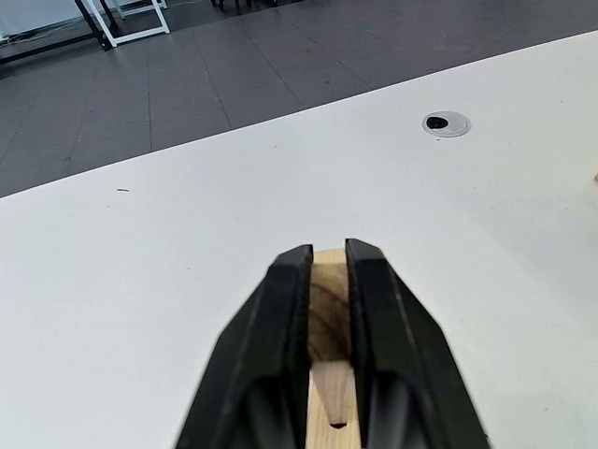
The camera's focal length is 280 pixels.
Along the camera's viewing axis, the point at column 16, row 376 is 22.8 centimetres out.
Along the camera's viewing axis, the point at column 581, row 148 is 33.3 centimetres out.
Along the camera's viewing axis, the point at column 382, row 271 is 7.5 centimetres out.
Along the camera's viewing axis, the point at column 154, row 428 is 19.7 centimetres out.
